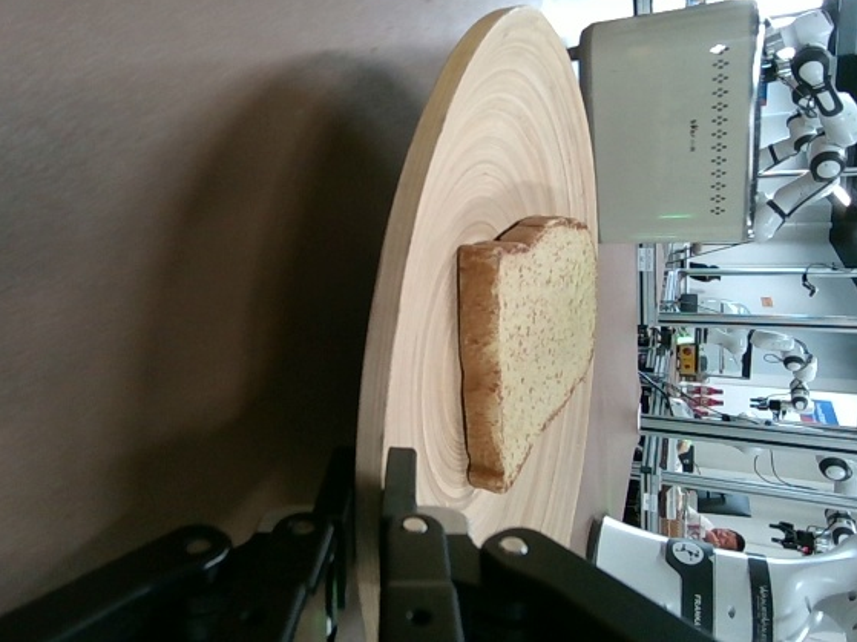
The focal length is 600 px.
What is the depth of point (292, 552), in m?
0.110
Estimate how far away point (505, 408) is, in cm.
23.9
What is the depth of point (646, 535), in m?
0.828
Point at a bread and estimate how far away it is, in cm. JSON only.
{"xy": [529, 281], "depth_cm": 25.2}
